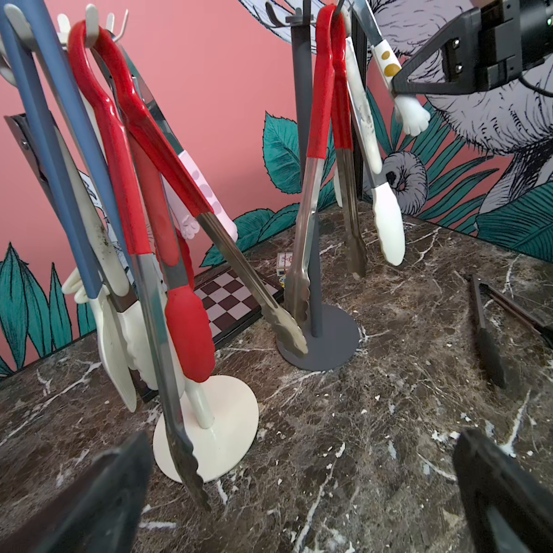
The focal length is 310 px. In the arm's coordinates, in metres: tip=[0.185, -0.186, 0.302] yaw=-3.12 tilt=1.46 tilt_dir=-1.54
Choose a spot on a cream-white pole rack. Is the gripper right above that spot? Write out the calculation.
Cream-white pole rack: pixel (228, 421)
Going straight down, the gripper lands: below the image
Offset right in the image ~ -0.122 m
Offset up in the image ~ 0.191 m
Image right, in the arm's axes = (cos(yaw), sin(yaw)) = (cos(-3.12), sin(-3.12)) = (-1.000, -0.022)
Image up, in the arm's axes = (-sin(yaw), cos(yaw)) = (0.022, -1.000)
Move = offset right * image right + offset up * image up = -0.122 * (-1.000, -0.022) + 0.191 * (0.022, -1.000) = (0.126, -0.188) m
Goal = tip + move = (0.185, -0.186) + (0.126, -0.188) = (0.311, -0.374) m
Length of the move = sqrt(0.126**2 + (-0.188)**2) = 0.226 m
Lined up (within 0.02 m)? 0.226 >= 0.02, so no
